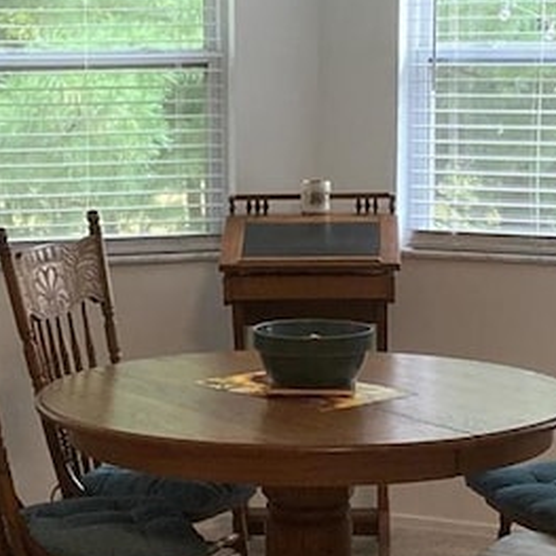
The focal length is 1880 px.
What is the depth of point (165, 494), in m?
4.11
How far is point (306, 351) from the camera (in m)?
3.81
